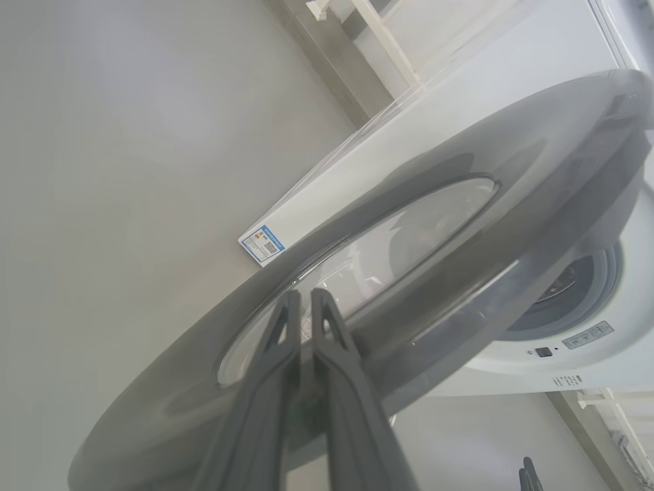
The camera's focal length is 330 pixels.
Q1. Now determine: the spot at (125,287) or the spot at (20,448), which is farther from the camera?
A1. The spot at (125,287).

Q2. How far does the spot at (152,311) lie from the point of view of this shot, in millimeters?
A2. 636 millimetres.

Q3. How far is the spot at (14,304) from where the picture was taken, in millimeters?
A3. 498 millimetres.

